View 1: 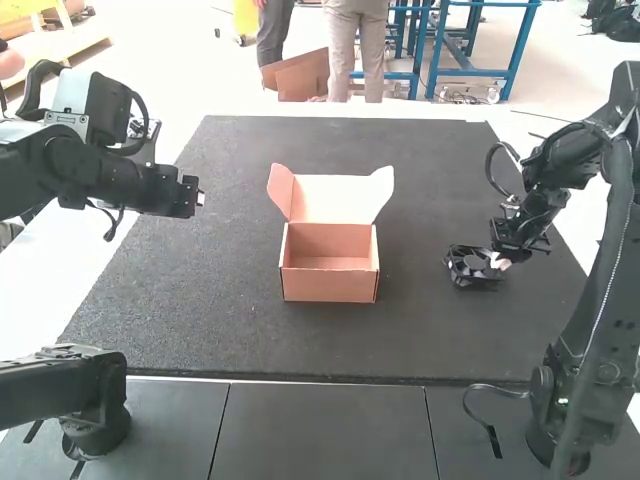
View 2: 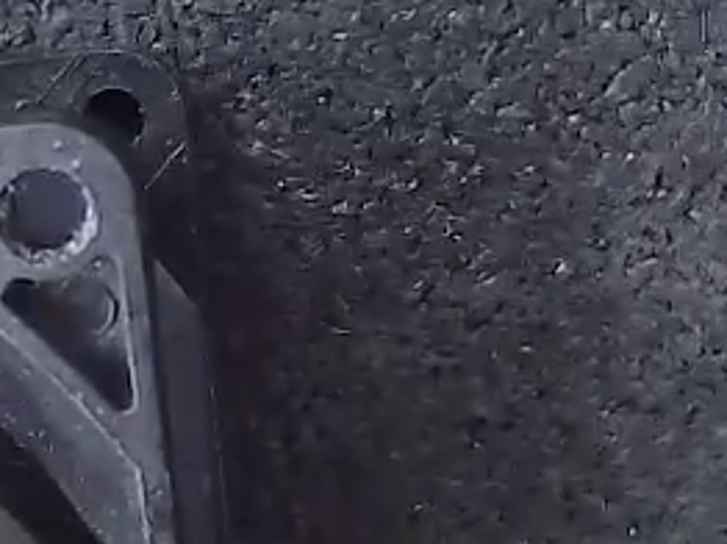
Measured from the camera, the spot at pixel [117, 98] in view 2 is 104 mm away.
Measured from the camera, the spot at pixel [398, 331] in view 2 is 110 mm away.
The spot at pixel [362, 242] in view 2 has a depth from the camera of 108 mm.
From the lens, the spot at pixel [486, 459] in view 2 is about 111 mm away.
